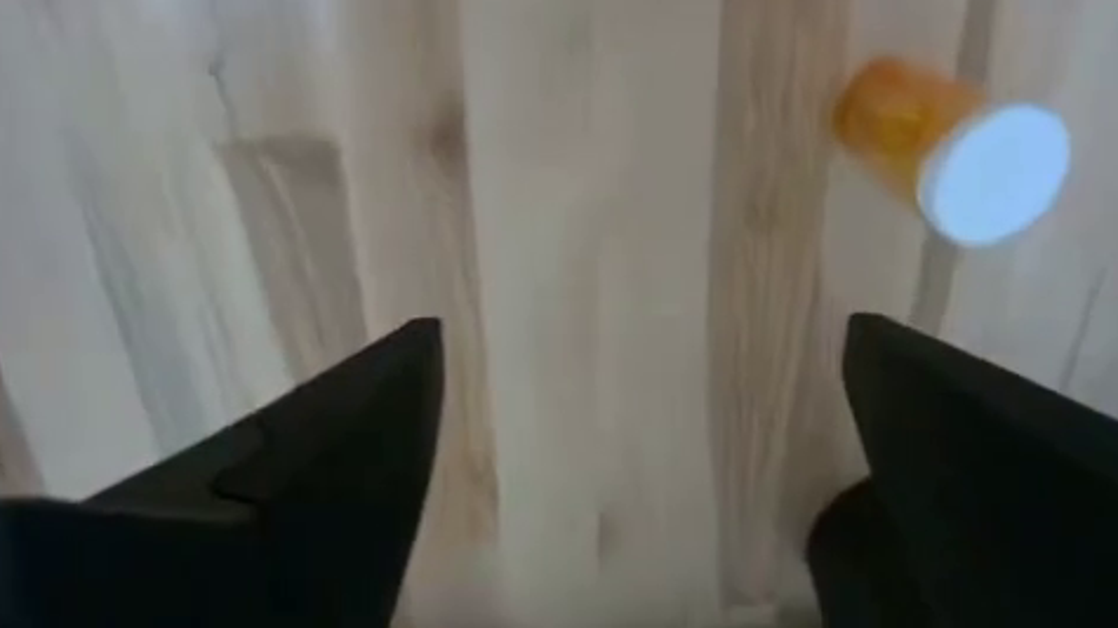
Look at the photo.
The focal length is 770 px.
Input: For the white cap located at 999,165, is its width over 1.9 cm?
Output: yes
